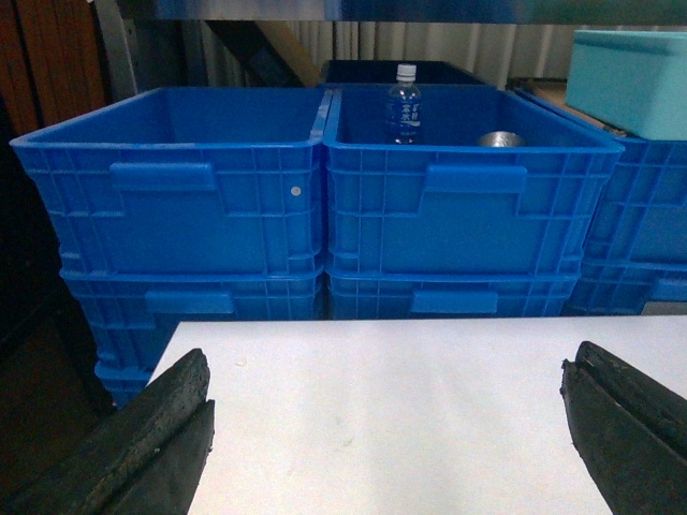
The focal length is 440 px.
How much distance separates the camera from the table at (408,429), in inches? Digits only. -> 15.4
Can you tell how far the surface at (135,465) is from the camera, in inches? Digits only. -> 3.0
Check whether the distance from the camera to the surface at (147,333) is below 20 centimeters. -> nope
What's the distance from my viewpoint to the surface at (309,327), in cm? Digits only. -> 51.3
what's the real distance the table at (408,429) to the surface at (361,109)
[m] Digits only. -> 0.602
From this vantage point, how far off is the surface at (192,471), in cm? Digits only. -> 9.4
